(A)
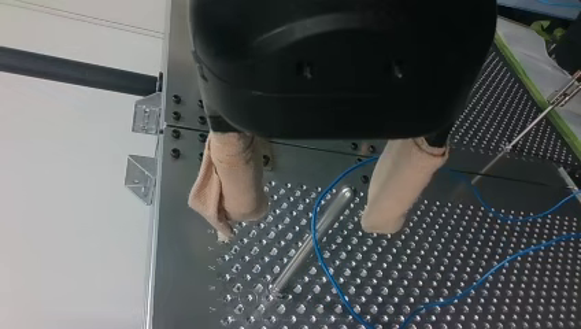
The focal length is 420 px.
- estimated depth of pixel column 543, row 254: 59 cm
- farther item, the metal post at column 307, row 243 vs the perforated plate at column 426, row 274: The perforated plate
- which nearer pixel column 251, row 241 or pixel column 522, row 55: Pixel column 251, row 241
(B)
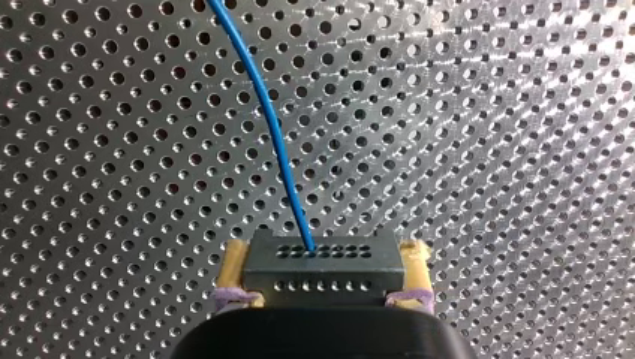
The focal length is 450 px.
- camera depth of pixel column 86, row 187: 32 cm
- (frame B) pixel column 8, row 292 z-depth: 34 cm
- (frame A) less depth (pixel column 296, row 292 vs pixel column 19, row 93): Pixel column 296, row 292
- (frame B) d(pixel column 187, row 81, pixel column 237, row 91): 3 cm
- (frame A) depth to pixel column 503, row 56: 104 cm
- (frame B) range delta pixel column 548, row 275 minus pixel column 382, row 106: 6 cm
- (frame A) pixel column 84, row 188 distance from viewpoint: 41 cm
